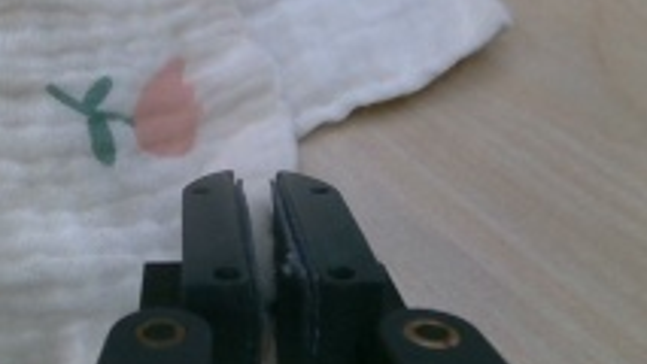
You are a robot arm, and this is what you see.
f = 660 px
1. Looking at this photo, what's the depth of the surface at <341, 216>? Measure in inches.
3 inches
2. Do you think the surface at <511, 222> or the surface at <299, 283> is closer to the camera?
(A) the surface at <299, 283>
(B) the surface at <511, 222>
A
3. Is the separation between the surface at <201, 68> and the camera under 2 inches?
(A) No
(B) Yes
A
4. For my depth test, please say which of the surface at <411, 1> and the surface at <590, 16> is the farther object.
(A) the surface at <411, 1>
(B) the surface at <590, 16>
B
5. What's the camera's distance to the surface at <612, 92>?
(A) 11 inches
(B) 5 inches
B
